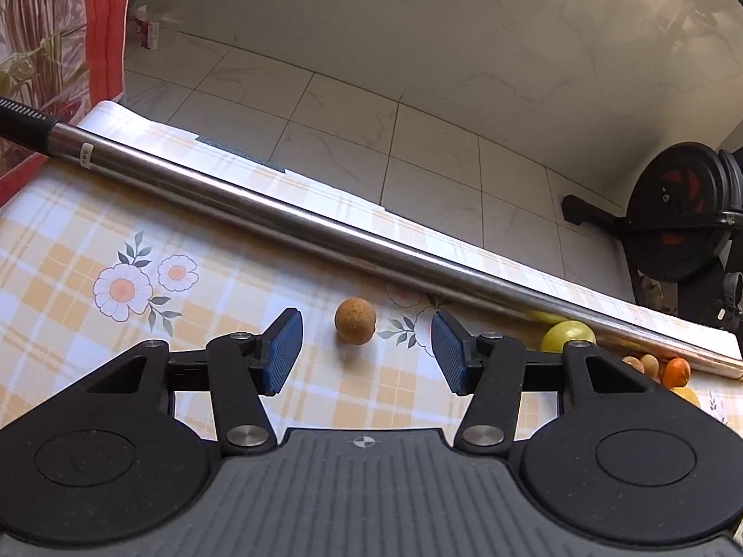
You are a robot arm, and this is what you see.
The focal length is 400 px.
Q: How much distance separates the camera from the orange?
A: It's about 29.6 cm away.
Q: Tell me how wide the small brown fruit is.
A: About 2.5 cm across.
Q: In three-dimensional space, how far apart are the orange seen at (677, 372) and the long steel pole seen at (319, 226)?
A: It's about 38.2 cm.
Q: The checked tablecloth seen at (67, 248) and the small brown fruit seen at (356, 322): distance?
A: ~19.7 cm
